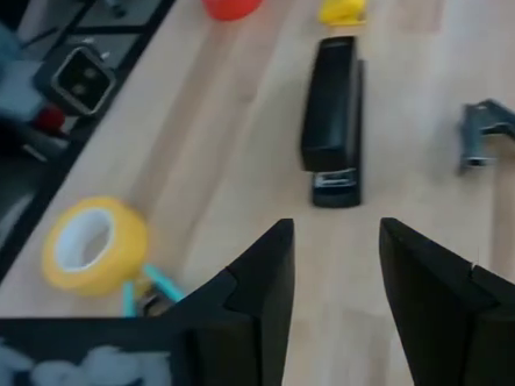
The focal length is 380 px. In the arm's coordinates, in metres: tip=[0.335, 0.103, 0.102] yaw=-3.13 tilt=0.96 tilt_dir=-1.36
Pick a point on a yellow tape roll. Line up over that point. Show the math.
Yellow tape roll: pixel (100, 217)
Going straight down, the gripper lands at: (388, 319)
Gap right in the image ~ -0.188 m
Gap up in the image ~ 0.072 m
Image right, in the arm's axes = (cos(yaw), sin(yaw)) = (cos(-3.13), sin(-3.13)) = (-1.000, -0.012)
Image up, in the arm's axes = (-sin(yaw), cos(yaw)) = (0.012, -1.000)
Move = gap right * image right + gap up * image up = -0.188 * (-1.000, -0.012) + 0.072 * (0.012, -1.000) = (0.189, -0.070) m
Goal = tip + move = (0.335, 0.103) + (0.189, -0.070) = (0.524, 0.033) m
Distance to move = sqrt(0.189**2 + (-0.070)**2) = 0.202 m
Lined up already (within 0.02 m)? 0.202 >= 0.02, so no
